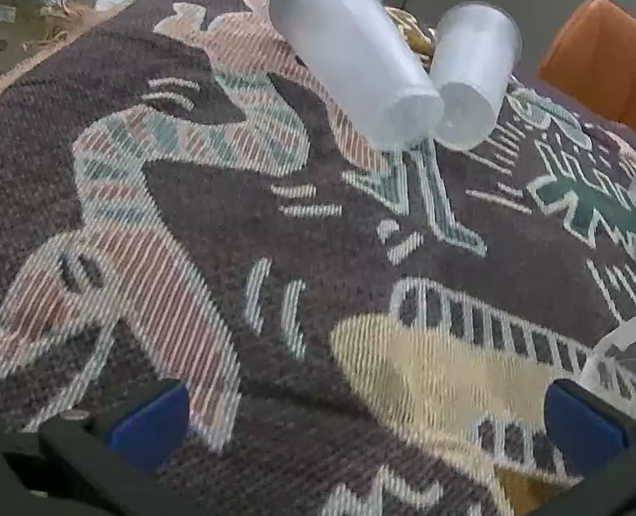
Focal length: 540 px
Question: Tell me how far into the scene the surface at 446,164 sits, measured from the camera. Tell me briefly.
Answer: Measured from the camera, the surface at 446,164 is 38 cm away.

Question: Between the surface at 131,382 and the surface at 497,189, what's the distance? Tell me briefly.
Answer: Measured point to point, the surface at 131,382 and the surface at 497,189 are 30 cm apart.

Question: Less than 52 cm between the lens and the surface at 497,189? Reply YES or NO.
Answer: YES

